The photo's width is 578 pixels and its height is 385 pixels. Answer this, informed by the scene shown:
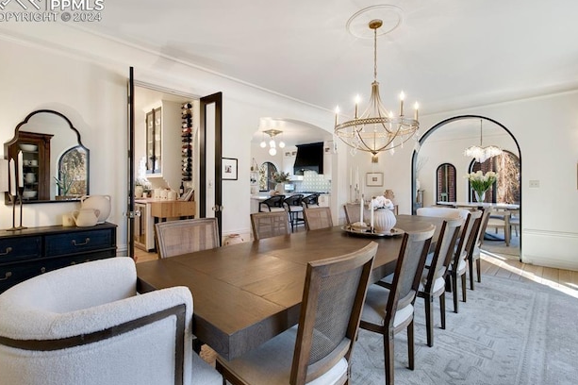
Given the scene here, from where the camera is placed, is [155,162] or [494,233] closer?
[155,162]

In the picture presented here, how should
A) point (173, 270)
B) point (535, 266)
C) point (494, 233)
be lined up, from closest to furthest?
1. point (173, 270)
2. point (535, 266)
3. point (494, 233)

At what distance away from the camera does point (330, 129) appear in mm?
5862

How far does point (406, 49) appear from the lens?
297cm

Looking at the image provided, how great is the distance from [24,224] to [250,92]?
306cm

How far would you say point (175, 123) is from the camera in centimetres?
486

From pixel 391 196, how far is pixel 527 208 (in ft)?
6.97

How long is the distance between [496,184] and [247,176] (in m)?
8.08

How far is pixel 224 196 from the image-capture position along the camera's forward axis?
3977 mm

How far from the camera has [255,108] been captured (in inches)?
173

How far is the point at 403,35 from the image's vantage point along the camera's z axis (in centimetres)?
267

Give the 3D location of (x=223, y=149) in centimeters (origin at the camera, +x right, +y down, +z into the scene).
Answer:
(-93, -61, 397)

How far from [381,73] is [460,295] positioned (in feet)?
9.36

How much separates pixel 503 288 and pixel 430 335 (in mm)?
1929

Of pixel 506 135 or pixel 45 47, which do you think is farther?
pixel 506 135

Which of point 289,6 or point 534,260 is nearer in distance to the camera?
point 289,6

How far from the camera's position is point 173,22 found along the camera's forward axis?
2502mm

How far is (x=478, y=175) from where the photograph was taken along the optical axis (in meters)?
6.24

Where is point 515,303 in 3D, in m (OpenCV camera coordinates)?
(2.38, 1.16, 2.95)

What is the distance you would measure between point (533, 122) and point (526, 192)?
1088 millimetres

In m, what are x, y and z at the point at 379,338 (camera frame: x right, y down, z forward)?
(0.74, 1.19, 2.30)

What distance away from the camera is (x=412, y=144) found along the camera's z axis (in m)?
5.61

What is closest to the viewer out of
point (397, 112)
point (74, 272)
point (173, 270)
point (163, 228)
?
point (74, 272)
